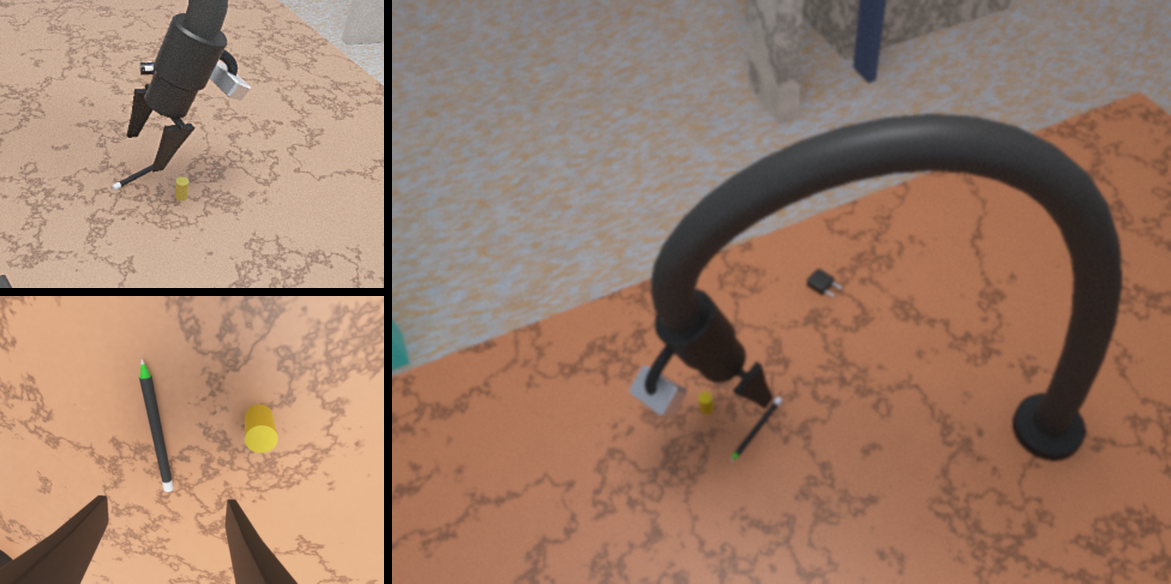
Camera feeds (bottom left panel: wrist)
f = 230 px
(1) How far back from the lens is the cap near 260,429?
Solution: 130 mm.
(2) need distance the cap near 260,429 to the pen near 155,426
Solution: 74 mm.
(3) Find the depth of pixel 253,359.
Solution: 140 mm.
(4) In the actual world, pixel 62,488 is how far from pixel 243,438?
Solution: 188 mm.
